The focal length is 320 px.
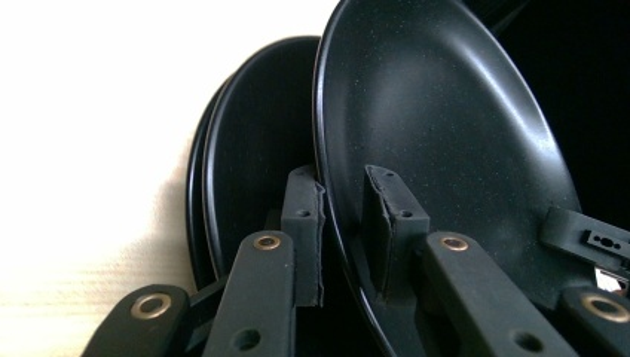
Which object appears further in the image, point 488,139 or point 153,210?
point 488,139

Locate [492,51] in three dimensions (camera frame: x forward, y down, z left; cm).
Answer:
(21.9, -8.7, -12.3)

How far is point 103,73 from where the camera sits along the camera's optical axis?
0.136 m

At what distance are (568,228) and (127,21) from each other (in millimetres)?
266

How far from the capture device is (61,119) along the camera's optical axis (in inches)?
4.69

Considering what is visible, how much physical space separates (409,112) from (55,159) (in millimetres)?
161

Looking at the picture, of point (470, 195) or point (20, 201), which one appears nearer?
point (20, 201)

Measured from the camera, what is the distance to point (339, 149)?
0.400ft

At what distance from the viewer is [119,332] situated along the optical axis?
4.9 centimetres

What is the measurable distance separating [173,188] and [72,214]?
1.40 inches

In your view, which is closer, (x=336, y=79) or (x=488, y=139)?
(x=336, y=79)

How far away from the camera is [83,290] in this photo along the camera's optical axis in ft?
0.335

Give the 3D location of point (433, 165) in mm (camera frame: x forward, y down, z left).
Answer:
(178, -7, -66)

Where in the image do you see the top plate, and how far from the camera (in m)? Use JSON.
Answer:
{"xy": [446, 140], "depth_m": 0.190}

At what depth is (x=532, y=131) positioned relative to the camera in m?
0.222

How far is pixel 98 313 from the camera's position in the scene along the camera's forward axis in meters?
0.102

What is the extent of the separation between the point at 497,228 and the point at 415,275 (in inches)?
5.71

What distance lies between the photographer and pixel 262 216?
0.336 feet
